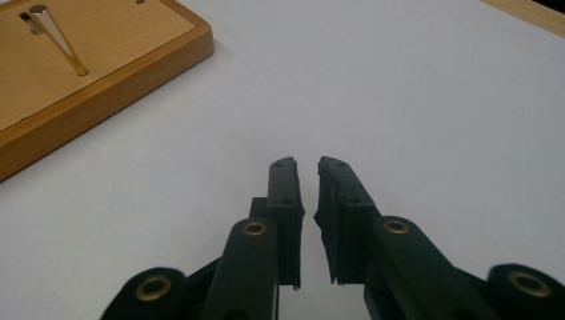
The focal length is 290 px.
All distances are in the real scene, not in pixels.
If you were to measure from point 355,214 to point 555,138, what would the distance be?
22.2cm

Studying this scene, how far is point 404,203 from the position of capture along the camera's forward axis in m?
0.17

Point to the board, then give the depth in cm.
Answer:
(120,40), 19.5 cm

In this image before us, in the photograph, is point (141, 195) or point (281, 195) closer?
point (281, 195)

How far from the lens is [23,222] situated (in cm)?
14.6

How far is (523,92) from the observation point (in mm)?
227

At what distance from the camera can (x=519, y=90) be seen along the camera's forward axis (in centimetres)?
22.9

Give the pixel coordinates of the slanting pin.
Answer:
[56, 40]

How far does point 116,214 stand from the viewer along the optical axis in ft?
0.50

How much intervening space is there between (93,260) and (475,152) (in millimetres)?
233

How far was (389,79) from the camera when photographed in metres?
0.22

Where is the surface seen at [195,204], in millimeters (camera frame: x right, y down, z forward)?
(-47, 24, 158)

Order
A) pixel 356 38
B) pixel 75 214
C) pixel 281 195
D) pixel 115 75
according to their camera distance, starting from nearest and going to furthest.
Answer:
pixel 281 195 → pixel 75 214 → pixel 115 75 → pixel 356 38

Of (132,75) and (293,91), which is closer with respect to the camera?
(132,75)

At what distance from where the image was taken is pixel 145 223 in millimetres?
150

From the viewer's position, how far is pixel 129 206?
15.5 centimetres

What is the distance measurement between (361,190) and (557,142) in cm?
21.3

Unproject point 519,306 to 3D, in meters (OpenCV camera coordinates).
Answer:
(0.041, 0.025, 0.049)

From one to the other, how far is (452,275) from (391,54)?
221 millimetres
